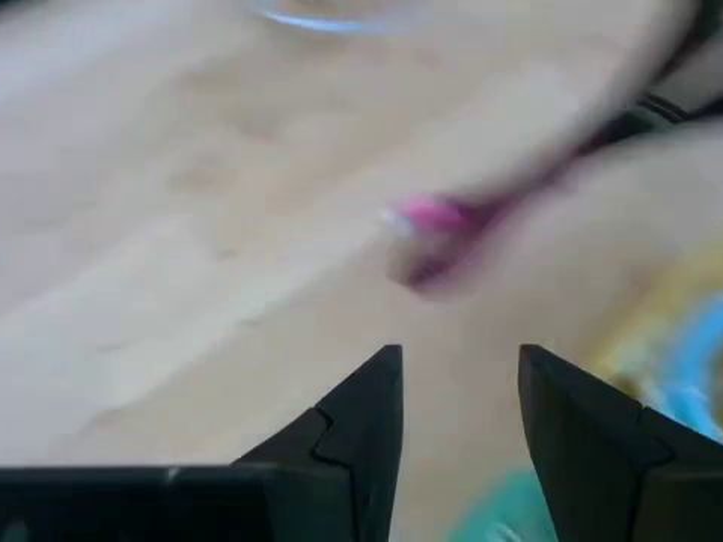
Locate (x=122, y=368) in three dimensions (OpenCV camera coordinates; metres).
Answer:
(-0.150, 0.062, 0.324)

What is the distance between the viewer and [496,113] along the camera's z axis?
372mm

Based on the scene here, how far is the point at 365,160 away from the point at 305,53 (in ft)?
0.330

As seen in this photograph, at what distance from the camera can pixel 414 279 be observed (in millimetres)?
339

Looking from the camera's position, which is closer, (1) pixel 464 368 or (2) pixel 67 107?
(1) pixel 464 368

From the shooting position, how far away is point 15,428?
0.315m

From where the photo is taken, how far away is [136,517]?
38 millimetres

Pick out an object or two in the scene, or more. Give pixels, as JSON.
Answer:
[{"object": "pink cable", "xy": [440, 226]}]

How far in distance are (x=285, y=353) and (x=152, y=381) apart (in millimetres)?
83

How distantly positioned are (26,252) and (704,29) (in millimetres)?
392

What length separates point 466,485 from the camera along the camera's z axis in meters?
0.305

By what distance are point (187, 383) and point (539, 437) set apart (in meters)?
0.277

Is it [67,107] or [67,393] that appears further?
[67,107]

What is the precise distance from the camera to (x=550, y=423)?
82 millimetres

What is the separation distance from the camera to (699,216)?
0.352 meters

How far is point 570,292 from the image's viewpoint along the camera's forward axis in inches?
13.26

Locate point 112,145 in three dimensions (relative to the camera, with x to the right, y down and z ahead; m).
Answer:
(-0.174, -0.088, 0.362)
